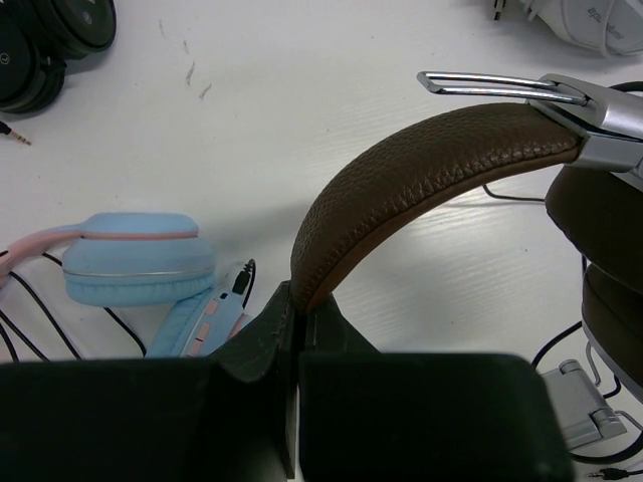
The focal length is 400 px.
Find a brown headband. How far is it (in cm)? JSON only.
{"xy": [456, 151], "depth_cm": 9.3}
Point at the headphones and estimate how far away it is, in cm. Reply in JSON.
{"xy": [43, 32], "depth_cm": 24.0}
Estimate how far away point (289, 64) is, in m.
0.303
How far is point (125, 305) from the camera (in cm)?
22.2
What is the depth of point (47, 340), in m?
0.283
